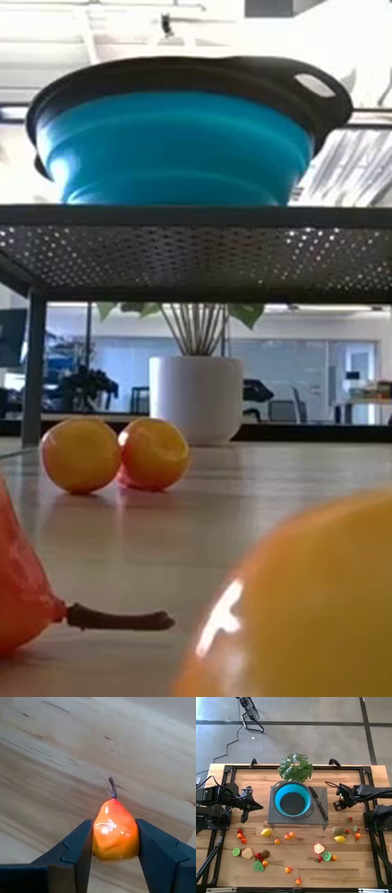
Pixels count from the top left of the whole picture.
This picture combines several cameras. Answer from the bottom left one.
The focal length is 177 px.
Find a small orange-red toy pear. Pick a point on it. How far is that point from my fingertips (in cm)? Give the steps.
Where the fingertips would meet: pixel (116, 825), depth ≈ 10.9 cm
Small orange-red toy pear: pixel (114, 830), depth ≈ 9.7 cm
Forward = object depth - fingertip depth = 9.7 - 10.9 = -1.2 cm
Right of the fingertips ≈ -0.2 cm
Down from the fingertips ≈ 0.1 cm
Straight-line distance = √(forward² + right² + down²) = √((-1.2)² + (-0.2)² + 0.1²) = 1.2 cm
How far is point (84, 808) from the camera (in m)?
0.126
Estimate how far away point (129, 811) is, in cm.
12.4
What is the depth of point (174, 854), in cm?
6.4
